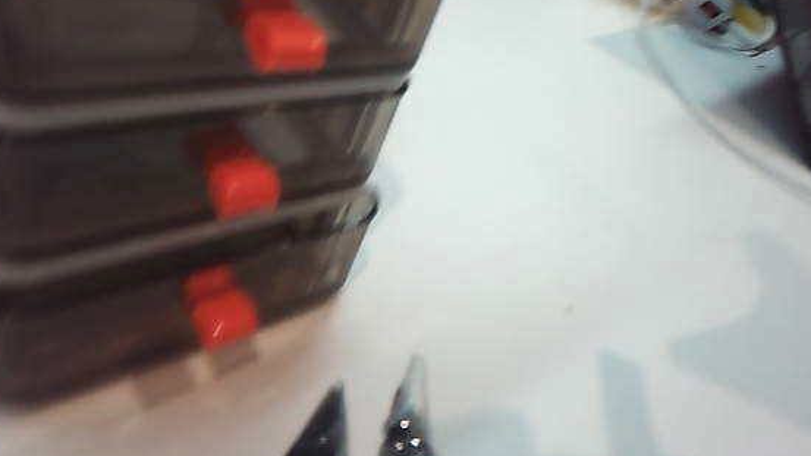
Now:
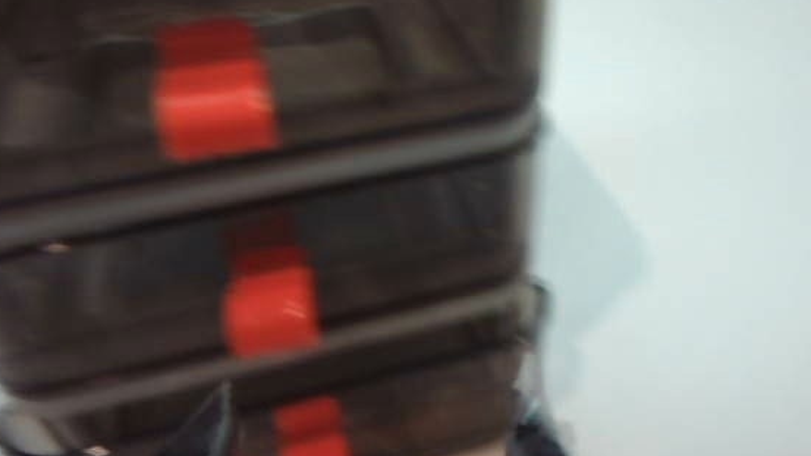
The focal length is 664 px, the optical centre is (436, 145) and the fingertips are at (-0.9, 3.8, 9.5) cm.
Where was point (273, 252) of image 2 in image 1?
[239, 149]
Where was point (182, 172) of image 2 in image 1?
[195, 84]
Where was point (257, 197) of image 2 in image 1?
[242, 107]
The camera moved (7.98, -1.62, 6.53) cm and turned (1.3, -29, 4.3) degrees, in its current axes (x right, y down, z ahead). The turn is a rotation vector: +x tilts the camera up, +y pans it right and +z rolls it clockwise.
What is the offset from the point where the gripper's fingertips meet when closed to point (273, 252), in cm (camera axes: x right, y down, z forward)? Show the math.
In image 1: (239, 149)
Lens distortion: small
Without the rotation = (239, 149) rotated by (-1.3, 29, -4.3) degrees = (584, 166)
Parallax in x = 584 - 273 = 311 px
Pixels from centre = 584 - 436 = 148 px
Depth = (focal length * move right - pixels from centre * move ahead) / parallax = (664 * 7.98 - 148 * 6.53) / 311 = (5298.72 - 966.44) / 311 = 4332.28 / 311 = 13.9 cm
Right of the camera = (x - centre x) * depth / focal length = (273 - 436) * 13.9 / 664 = -3.4 cm
Down from the camera = (y - centre y) * depth / focal length = (252 - 145) * 13.9 / 664 = 2.2 cm
Offset = (right, down, depth) - fingertips = (-3.4, 2.2, 13.9) - (-0.9, 3.8, 9.5) = (-2.5, -1.6, 4.4) cm
Is that point where the fingertips would close? no
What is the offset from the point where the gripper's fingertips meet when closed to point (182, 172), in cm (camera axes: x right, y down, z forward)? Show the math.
In image 1: (195, 84)
Lens distortion: small
Without the rotation = (195, 84) rotated by (-1.3, 29, -4.3) degrees = (538, 107)
Parallax in x = 538 - 182 = 356 px
Pixels from centre = 538 - 436 = 102 px
Depth = (focal length * move right - pixels from centre * move ahead) / parallax = (664 * 7.98 - 102 * 6.53) / 356 = (5298.72 - 666.06) / 356 = 4632.66 / 356 = 13.0 cm
Right of the camera = (x - centre x) * depth / focal length = (182 - 436) * 13.0 / 664 = -5.0 cm
Down from the camera = (y - centre y) * depth / focal length = (172 - 145) * 13.0 / 664 = 0.5 cm
Offset = (right, down, depth) - fingertips = (-5.0, 0.5, 13.0) - (-0.9, 3.8, 9.5) = (-4.1, -3.3, 3.5) cm
Is that point where the fingertips would close? no
